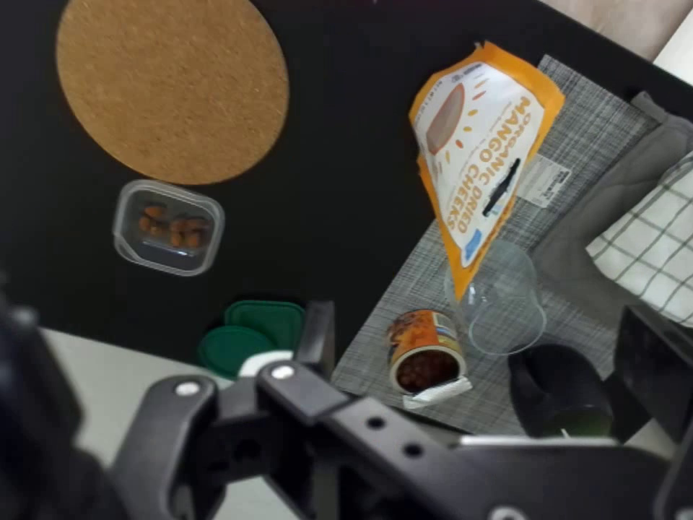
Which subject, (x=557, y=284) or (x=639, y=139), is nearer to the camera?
(x=639, y=139)

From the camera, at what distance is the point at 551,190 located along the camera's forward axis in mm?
506

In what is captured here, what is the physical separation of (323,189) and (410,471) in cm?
44.3

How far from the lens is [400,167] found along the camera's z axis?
49.6 centimetres

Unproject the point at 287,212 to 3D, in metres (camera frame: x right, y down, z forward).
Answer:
(-0.057, -0.046, 0.523)

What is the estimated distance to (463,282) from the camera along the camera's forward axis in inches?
14.06

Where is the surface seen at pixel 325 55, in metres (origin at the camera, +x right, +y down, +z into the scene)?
(-0.017, -0.169, 0.442)

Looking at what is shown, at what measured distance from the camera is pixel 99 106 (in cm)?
46.2

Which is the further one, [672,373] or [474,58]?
[474,58]

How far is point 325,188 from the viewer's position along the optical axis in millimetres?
510

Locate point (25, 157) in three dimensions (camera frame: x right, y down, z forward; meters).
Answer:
(-0.286, -0.092, 0.491)

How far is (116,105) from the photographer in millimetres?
461

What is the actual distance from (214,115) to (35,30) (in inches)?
5.74

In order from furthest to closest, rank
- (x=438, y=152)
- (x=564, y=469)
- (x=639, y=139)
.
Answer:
(x=639, y=139) → (x=438, y=152) → (x=564, y=469)

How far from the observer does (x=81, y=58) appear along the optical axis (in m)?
0.441

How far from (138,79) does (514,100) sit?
11.99 inches

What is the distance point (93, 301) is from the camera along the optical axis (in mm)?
583

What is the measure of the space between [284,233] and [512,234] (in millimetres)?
233

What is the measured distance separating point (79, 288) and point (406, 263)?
345mm

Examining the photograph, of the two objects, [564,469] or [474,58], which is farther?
[474,58]

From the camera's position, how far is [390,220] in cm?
52.8

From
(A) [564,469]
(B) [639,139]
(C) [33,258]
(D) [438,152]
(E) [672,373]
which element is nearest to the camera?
(A) [564,469]

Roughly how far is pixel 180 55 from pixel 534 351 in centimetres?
47.6
